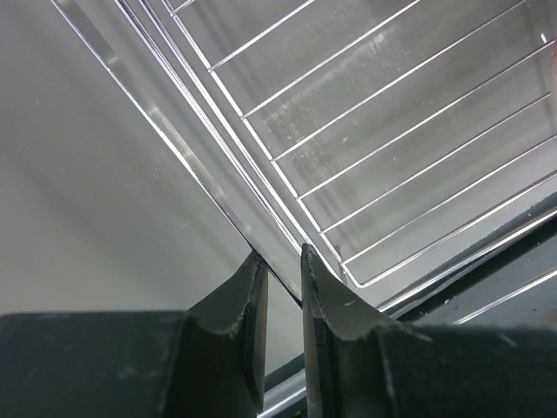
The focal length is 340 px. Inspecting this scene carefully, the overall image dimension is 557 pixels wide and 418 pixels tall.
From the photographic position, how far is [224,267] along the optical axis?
257 mm

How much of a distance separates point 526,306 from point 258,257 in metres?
0.30

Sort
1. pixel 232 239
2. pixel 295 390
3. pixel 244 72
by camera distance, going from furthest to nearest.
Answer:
pixel 295 390
pixel 232 239
pixel 244 72

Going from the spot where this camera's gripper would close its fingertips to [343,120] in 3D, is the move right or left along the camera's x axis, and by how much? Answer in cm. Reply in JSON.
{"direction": "right", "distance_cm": 3.8}

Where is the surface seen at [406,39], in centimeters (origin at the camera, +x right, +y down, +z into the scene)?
(7.6, -10.4, 20.6)

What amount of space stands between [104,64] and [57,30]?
0.03 meters

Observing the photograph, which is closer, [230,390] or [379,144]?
[230,390]

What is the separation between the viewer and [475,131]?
238mm

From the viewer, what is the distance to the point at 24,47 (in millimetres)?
181

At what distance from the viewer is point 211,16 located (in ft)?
0.61

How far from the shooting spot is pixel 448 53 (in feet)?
0.70

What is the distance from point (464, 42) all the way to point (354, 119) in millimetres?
82

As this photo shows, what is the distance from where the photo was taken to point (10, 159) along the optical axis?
203mm

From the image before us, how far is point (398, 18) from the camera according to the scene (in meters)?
0.20

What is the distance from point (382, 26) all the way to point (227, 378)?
210 millimetres

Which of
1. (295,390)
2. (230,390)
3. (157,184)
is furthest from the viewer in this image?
(295,390)

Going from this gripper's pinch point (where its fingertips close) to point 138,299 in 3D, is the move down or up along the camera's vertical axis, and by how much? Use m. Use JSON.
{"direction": "down", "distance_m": 0.049}

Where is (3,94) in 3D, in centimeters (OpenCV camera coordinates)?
(-15.6, -6.4, 18.9)

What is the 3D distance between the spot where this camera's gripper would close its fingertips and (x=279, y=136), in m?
0.10

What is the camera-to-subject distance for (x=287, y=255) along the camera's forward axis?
246mm

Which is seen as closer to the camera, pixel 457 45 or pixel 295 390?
pixel 457 45

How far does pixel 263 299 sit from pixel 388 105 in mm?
170

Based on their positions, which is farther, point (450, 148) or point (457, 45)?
point (450, 148)

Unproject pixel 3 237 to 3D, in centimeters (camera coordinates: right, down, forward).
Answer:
(-18.6, 1.8, 22.3)

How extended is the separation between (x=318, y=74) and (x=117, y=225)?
6.52 inches

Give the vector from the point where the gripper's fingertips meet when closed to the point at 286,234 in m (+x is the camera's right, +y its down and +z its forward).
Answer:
(0.002, -0.001, 0.097)

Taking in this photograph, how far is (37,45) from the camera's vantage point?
0.594 feet
